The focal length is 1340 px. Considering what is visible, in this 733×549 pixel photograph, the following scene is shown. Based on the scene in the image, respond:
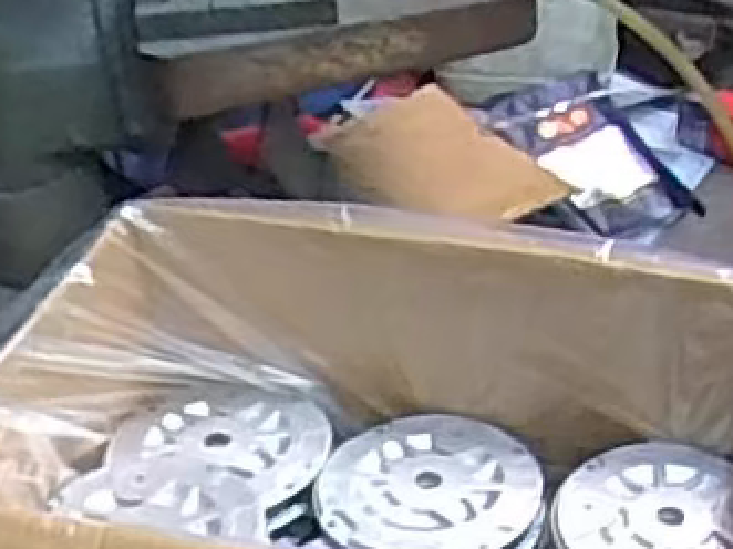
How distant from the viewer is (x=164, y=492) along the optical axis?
0.82 m

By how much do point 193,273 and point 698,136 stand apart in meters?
0.56

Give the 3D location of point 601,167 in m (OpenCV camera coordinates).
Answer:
(0.202, -0.093, 1.148)

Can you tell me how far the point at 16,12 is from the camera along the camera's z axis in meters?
0.91

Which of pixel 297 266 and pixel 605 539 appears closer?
pixel 605 539

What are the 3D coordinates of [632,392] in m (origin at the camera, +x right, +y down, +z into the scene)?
(0.163, 0.073, 0.817)

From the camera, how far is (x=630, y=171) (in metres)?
1.15

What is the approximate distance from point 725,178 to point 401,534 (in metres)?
0.54

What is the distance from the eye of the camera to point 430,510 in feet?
2.67

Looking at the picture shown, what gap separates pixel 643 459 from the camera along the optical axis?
819mm

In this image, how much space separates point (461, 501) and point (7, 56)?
41.9 cm

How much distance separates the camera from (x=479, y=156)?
3.687ft

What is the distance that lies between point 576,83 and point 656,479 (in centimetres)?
53.5

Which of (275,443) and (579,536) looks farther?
(275,443)

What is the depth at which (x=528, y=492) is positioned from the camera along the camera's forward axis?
82.1 cm

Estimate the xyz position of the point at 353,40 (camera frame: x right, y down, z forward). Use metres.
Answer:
(-0.008, -0.148, 0.856)

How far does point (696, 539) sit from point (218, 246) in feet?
1.12

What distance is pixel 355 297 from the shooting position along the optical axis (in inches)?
33.90

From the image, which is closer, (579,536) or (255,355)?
(579,536)

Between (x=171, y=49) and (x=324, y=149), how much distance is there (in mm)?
299

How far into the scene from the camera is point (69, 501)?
32.53 inches
